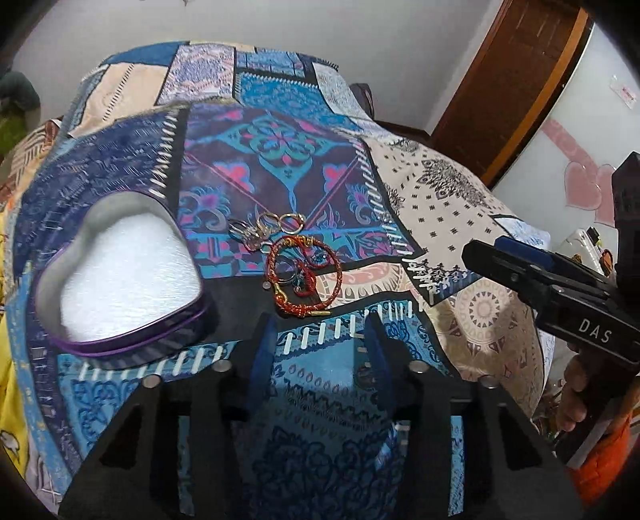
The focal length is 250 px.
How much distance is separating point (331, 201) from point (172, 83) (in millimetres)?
496

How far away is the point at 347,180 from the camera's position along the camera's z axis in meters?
0.229

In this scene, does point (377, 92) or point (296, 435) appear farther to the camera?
point (377, 92)

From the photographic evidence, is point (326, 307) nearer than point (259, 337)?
No

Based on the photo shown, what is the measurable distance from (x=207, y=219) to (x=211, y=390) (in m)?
0.129

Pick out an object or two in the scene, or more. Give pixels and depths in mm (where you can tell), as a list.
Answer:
- red braided cord bracelet (302, 276)
- patchwork bedspread (452, 208): 226 mm
- purple heart-shaped tin (120, 280): 92 mm

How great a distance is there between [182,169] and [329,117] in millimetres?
396

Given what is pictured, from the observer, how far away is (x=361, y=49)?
110.0cm

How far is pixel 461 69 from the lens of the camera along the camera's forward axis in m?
1.303

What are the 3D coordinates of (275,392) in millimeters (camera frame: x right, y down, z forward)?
(-23, 67, 107)

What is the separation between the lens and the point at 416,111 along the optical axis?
168.5cm

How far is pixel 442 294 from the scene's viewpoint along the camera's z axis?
174 mm

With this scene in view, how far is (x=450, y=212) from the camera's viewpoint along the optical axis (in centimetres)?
22.5

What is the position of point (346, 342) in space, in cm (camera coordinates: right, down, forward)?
(1.4, 4.8, 13.3)

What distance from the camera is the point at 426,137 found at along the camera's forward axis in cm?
190.4

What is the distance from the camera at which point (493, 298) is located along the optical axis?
0.166 meters

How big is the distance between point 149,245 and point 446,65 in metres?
2.196

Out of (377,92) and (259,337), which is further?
(377,92)
